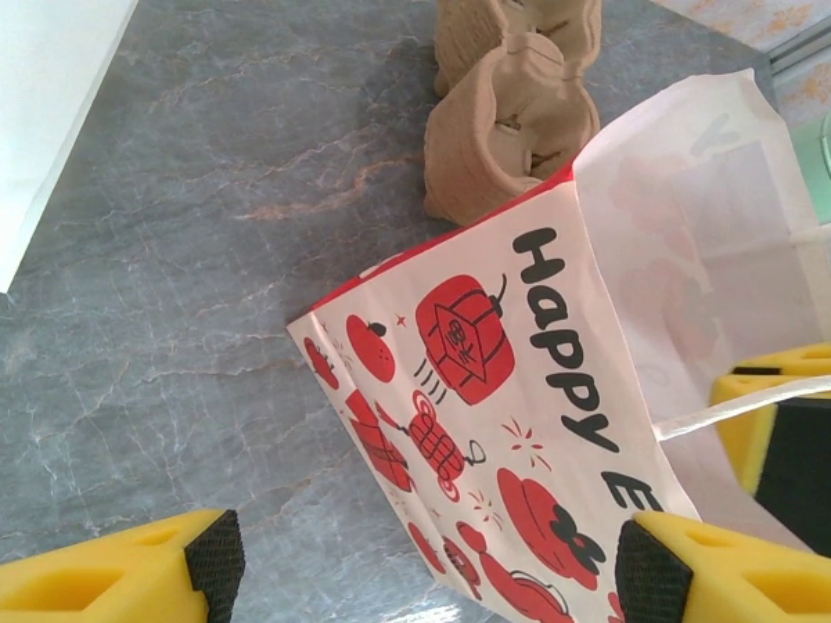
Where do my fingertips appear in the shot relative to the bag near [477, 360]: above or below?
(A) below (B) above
(A) below
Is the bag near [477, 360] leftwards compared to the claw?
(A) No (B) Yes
(A) No
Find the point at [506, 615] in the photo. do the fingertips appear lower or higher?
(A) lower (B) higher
(B) higher
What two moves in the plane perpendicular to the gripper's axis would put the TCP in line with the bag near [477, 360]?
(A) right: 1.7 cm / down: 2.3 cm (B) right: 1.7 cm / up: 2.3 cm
(A) right: 1.7 cm / down: 2.3 cm
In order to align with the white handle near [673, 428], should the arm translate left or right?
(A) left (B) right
(B) right
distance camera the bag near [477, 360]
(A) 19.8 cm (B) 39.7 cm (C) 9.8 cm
(A) 19.8 cm
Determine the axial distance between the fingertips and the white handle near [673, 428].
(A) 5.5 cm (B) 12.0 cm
(A) 5.5 cm
